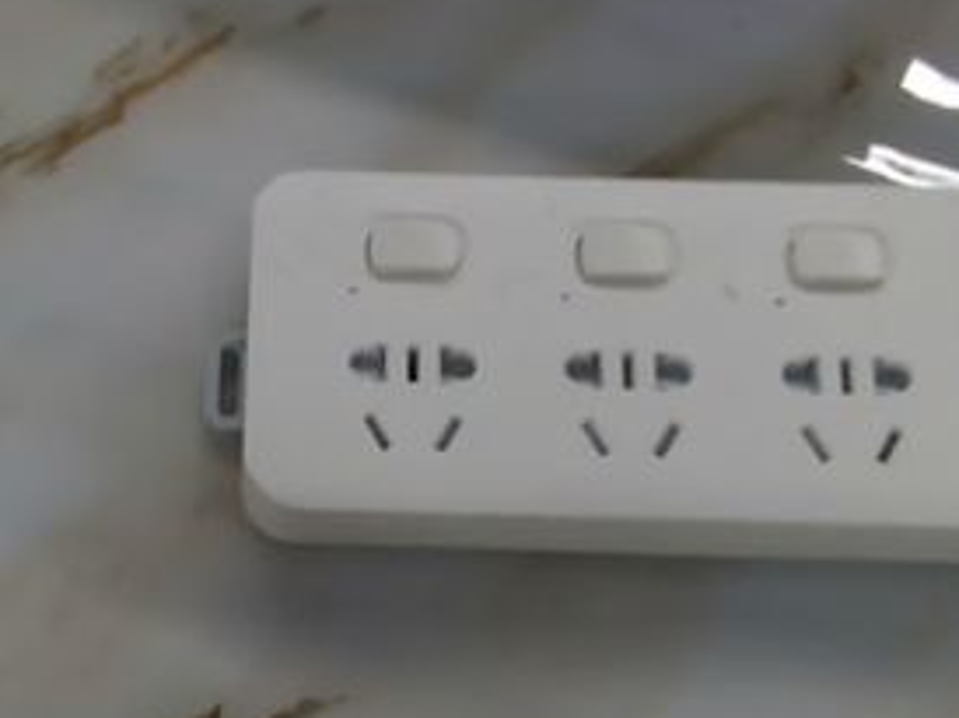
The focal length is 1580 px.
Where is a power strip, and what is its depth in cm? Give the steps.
Pixel: (582, 366)
Edges: (782, 556), (792, 185)
Size in pixels = √((792 - 782)² + (556 - 185)²) = 371 px
Real size ≈ 7.6 cm
Depth = focal length · real size / size in pixels = 1580 · 7.6 / 371 = 32.4 cm
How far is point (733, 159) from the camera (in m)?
0.355
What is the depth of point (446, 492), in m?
0.300
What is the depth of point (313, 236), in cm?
31.6
